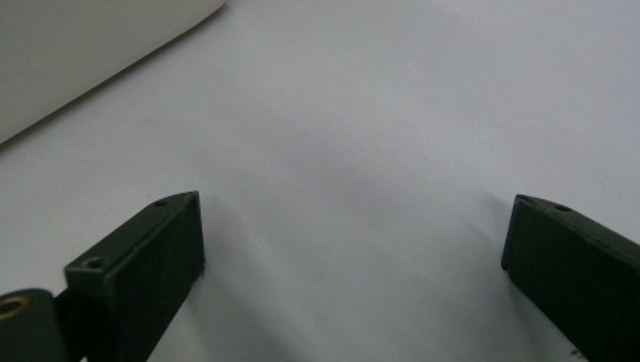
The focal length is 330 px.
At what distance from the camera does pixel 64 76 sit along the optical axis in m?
0.146

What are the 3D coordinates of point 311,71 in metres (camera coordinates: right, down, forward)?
(-0.004, -0.055, 0.166)

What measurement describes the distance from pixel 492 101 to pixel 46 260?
0.682ft

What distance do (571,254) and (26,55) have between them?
0.197 m

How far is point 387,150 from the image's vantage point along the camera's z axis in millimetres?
148

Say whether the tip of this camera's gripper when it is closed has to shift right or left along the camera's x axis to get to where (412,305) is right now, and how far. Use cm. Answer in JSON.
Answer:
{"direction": "right", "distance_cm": 2.6}

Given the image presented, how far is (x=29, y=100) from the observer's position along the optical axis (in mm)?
144

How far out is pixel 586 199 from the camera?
0.129m

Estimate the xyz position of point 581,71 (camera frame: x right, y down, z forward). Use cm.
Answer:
(12.8, -5.3, 15.8)

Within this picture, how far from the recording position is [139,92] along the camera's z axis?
0.166 m

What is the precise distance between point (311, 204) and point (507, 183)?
84 mm

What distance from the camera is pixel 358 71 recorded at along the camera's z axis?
0.165 metres

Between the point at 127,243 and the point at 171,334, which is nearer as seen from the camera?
the point at 127,243

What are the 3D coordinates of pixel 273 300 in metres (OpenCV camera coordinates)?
(-0.017, 0.046, 0.126)

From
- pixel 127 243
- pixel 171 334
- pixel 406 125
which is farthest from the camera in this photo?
pixel 406 125

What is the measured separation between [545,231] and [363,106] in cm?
9.7

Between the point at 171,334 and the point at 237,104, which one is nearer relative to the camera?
the point at 171,334

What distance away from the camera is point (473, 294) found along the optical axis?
123 millimetres

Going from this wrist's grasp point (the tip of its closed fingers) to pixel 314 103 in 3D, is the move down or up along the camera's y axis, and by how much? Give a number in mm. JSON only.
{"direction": "up", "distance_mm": 44}

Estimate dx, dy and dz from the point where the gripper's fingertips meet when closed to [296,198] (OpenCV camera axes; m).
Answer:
(-0.019, 0.001, 0.029)

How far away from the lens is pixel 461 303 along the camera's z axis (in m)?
0.122

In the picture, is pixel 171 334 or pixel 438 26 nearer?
pixel 171 334

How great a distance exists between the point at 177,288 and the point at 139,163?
0.298ft

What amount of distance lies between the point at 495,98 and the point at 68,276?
0.558 feet

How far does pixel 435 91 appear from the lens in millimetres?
158

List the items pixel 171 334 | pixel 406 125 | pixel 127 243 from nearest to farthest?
pixel 127 243 < pixel 171 334 < pixel 406 125

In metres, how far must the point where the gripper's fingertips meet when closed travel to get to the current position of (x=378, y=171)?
0.037
